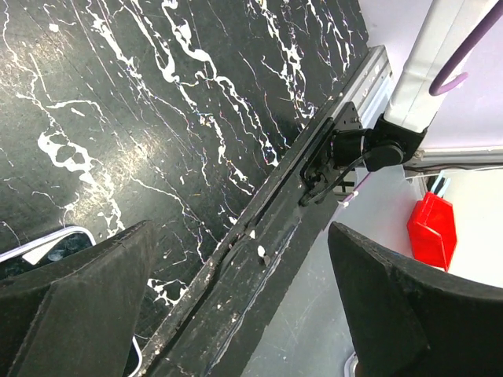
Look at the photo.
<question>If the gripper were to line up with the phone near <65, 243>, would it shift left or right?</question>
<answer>left</answer>
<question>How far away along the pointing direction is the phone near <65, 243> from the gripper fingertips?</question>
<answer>1.6 in</answer>
